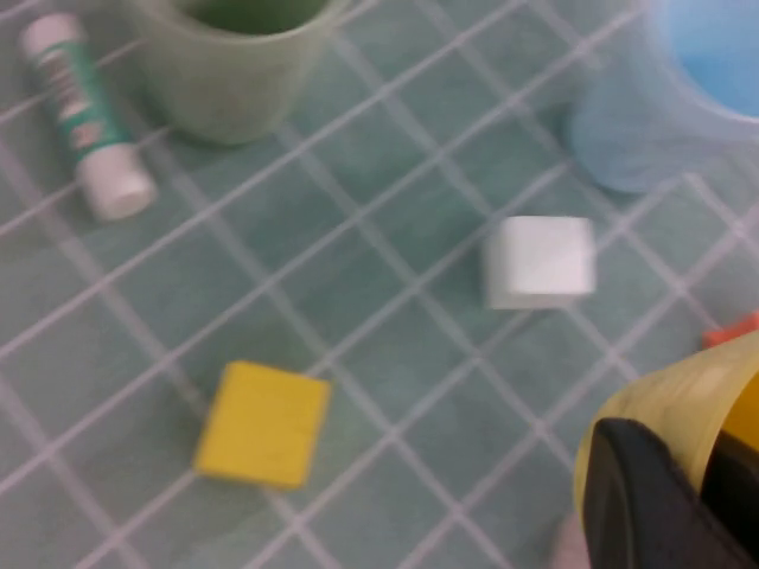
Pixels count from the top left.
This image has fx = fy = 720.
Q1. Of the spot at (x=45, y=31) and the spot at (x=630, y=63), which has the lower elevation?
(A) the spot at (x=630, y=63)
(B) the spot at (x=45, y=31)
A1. (B)

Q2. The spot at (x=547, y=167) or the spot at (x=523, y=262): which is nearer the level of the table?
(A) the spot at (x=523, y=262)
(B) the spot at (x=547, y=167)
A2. (B)

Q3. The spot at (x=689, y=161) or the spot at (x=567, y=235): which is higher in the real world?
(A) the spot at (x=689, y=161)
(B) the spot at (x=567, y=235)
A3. (A)

